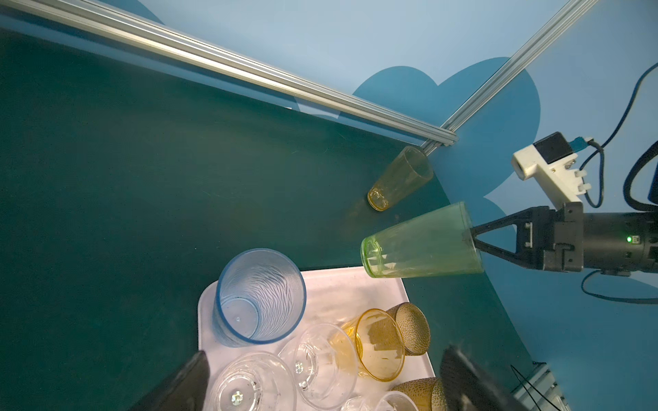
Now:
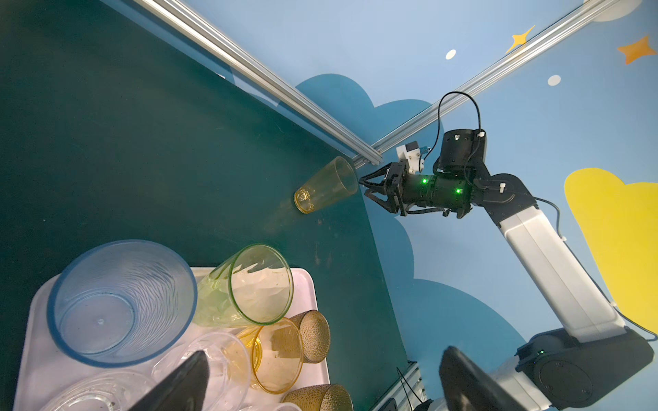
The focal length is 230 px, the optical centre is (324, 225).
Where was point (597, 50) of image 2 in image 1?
out of view
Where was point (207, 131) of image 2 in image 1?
[286, 157]
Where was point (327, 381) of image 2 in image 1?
[432, 375]
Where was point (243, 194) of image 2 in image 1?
[323, 204]
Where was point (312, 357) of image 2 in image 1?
[413, 349]
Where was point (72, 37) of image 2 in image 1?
[193, 116]
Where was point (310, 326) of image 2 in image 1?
[405, 319]
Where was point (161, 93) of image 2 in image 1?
[250, 137]
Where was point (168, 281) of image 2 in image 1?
[281, 282]
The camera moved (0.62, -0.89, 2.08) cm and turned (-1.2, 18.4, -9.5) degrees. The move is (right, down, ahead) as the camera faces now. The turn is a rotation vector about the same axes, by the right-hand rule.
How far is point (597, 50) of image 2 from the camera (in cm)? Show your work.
Same point in image 1: out of view, so can't triangulate
Estimated depth ≈ 53.9 cm
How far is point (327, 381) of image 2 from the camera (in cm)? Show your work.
Same point in image 1: (432, 375)
Lens distortion: small, but non-square pixels can throw off triangulation
Estimated depth ≈ 44.5 cm
